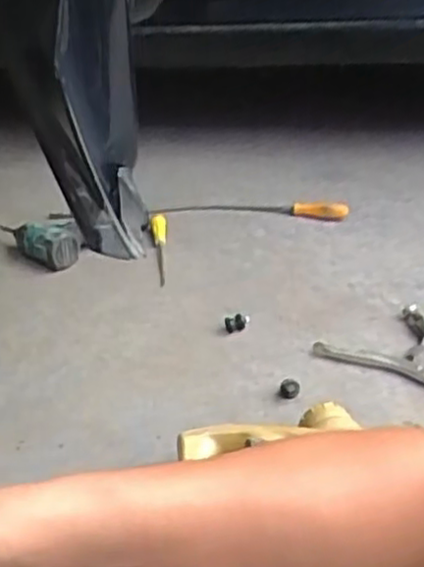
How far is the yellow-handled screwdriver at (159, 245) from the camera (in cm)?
114.1
